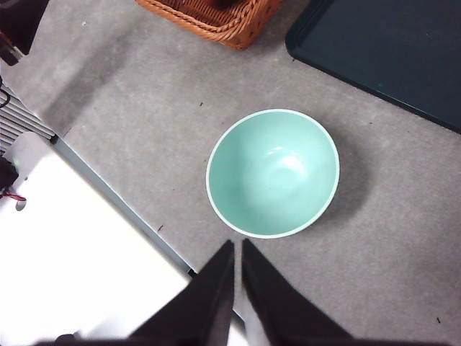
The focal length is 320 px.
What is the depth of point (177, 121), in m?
0.407
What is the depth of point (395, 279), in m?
0.274
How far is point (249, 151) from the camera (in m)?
0.340
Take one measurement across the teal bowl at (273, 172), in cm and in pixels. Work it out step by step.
True span: about 12.3 cm
Edge pixels: (206, 173), (338, 173)
Apparent span = 338 - 206 = 132 px
